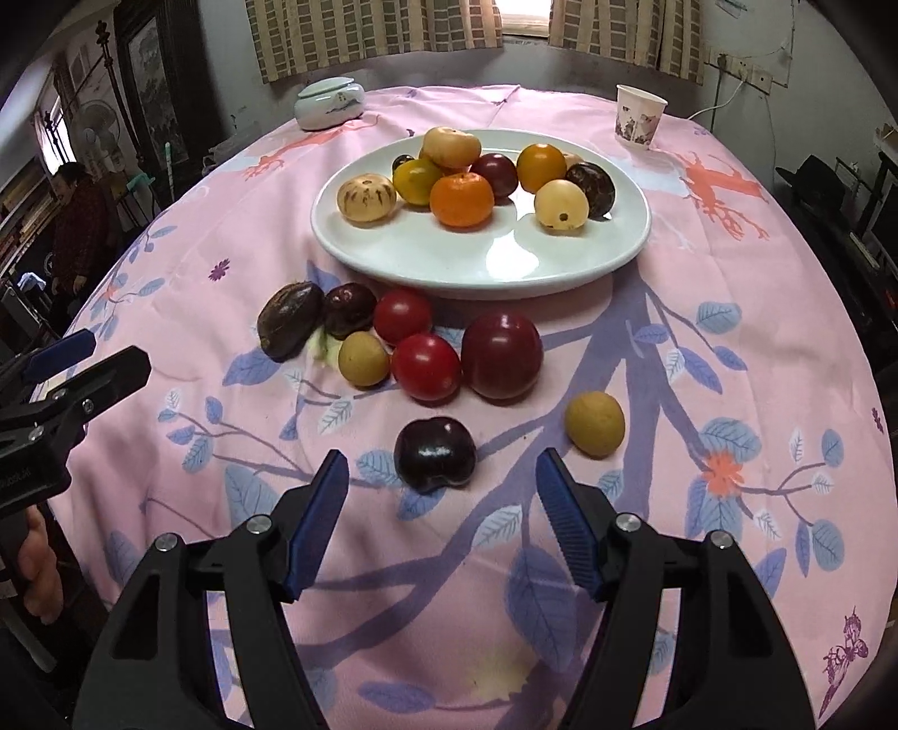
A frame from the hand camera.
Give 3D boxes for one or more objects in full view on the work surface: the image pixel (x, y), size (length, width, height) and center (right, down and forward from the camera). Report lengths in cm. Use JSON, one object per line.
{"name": "dark cherry", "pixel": [430, 455], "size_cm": [3.2, 2.5, 2.1], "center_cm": [-0.5, 3.8, 13.7]}
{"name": "dark cherry", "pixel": [502, 356], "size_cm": [3.5, 3.1, 3.0], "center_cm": [2.4, 0.0, 15.5]}
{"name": "red cherry tomato", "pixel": [427, 368], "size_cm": [2.8, 2.7, 2.4], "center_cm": [-1.0, 0.5, 15.8]}

